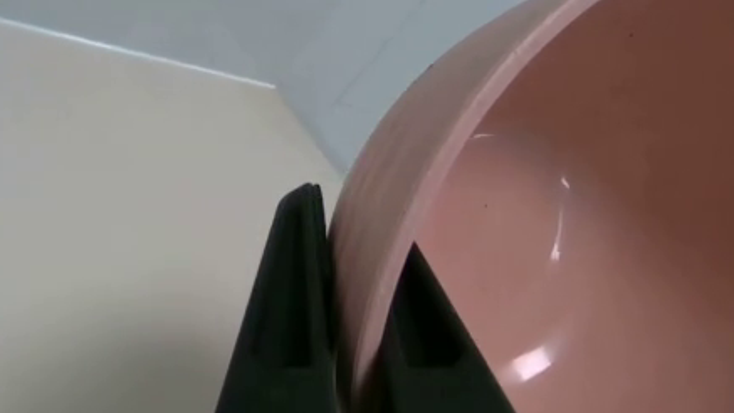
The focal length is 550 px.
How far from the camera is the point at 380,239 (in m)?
0.082

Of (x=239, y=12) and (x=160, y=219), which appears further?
(x=239, y=12)

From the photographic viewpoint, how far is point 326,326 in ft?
0.265

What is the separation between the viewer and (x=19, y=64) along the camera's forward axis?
0.491m

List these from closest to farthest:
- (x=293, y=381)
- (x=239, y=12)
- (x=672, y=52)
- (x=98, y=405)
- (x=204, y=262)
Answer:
(x=293, y=381) < (x=672, y=52) < (x=98, y=405) < (x=204, y=262) < (x=239, y=12)

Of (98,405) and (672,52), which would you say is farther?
(98,405)

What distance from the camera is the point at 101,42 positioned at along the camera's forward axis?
23.30 inches

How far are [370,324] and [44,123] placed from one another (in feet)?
1.606

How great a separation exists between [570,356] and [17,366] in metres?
0.292

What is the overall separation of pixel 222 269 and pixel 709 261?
1.312ft

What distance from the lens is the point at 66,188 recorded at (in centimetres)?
42.9

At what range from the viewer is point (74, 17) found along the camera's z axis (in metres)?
0.546

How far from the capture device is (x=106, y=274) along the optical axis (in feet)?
1.280

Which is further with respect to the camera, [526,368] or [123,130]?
[123,130]

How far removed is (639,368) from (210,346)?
319 mm

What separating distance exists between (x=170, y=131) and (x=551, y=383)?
0.523m

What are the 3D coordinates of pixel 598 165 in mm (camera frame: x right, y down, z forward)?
(65, -11, 167)

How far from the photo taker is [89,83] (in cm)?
54.9

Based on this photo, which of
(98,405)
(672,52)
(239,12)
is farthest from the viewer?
(239,12)

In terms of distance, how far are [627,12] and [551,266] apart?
7.2 cm

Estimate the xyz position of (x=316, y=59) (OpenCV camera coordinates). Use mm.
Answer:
(-80, -226, 861)

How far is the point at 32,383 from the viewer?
0.951 ft

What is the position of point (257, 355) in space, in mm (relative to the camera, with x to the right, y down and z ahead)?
(-15, 21, 76)
